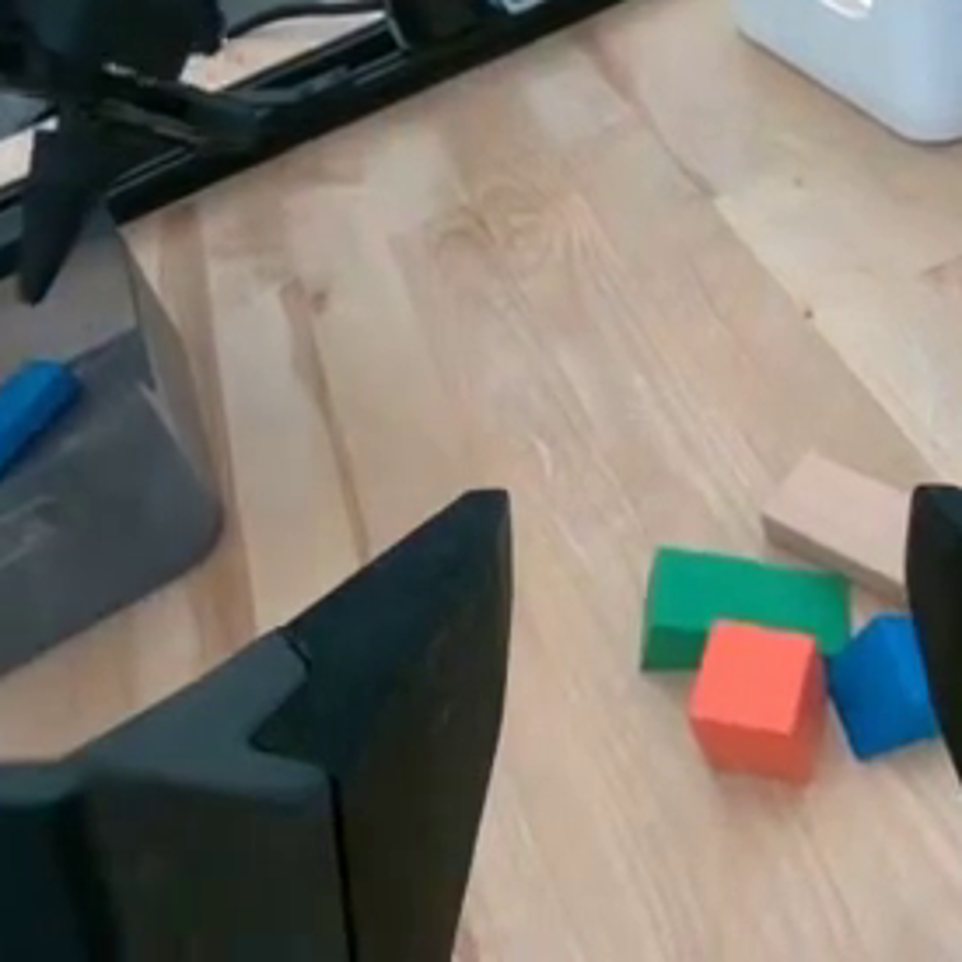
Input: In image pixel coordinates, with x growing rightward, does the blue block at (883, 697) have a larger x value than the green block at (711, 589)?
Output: Yes.
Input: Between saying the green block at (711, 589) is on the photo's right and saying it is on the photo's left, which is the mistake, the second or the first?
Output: The second.
